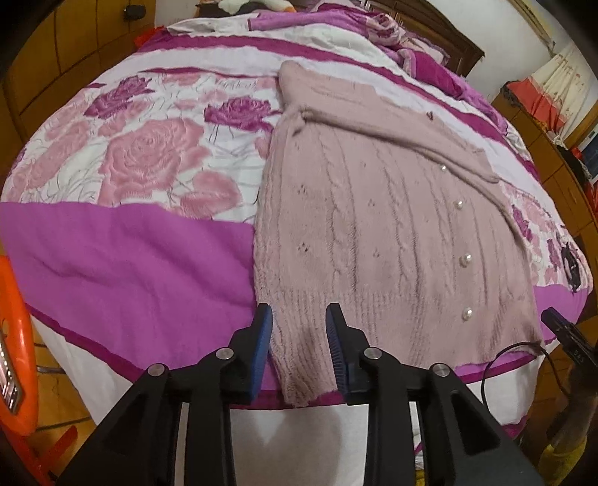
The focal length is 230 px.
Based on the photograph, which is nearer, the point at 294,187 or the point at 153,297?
the point at 153,297

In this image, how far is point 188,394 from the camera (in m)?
0.061

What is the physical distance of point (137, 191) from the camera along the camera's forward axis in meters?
0.155

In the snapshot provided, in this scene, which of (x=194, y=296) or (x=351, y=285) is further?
(x=351, y=285)

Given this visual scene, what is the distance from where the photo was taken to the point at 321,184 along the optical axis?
0.193 m

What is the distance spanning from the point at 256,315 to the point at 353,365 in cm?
5.3

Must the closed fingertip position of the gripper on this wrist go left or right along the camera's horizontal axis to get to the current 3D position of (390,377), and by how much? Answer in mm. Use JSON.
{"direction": "right", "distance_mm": 30}

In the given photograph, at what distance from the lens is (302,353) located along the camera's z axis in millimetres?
136

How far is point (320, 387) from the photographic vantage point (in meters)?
0.128

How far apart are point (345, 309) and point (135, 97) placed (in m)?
0.375

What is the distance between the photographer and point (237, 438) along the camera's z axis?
0.103 metres

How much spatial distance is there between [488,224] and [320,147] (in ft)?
0.879

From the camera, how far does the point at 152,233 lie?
146 millimetres

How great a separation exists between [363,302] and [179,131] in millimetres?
239

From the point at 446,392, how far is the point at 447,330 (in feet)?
0.542

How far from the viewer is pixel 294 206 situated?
0.180m

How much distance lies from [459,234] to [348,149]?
0.160m

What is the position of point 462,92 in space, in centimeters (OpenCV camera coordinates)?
(64.4, -62.6, 56.5)

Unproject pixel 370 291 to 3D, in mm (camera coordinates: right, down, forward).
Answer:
(56, 32, 172)

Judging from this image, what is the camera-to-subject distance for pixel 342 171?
205mm

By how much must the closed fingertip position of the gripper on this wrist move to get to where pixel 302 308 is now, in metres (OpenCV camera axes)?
(0.003, 0.004, 0.021)

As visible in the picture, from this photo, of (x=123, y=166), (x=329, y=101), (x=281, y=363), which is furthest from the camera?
(x=329, y=101)

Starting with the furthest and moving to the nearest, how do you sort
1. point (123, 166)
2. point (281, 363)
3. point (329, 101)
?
point (329, 101) > point (123, 166) > point (281, 363)

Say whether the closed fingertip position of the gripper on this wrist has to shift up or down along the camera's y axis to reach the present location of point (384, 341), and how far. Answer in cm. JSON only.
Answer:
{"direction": "down", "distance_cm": 3.6}

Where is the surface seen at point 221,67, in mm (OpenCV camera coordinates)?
(-128, -304, 274)

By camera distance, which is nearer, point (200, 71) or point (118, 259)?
point (118, 259)

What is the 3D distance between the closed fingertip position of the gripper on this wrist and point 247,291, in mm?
40
